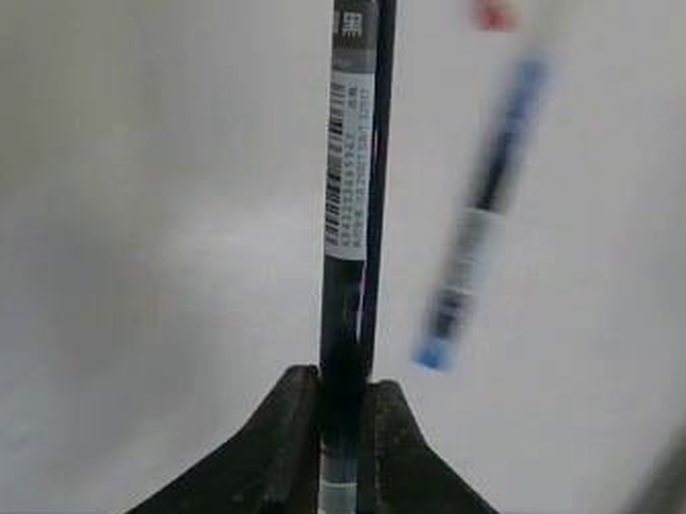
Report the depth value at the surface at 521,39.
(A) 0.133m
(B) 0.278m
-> (B) 0.278m
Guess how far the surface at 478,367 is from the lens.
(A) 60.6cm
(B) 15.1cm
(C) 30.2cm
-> (C) 30.2cm
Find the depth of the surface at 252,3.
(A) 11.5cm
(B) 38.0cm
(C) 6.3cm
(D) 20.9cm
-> (D) 20.9cm
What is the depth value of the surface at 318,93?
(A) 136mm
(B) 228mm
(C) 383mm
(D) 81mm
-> (B) 228mm
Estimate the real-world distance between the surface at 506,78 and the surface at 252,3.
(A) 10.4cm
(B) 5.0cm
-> (A) 10.4cm
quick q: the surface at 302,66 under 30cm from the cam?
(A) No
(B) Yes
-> (B) Yes
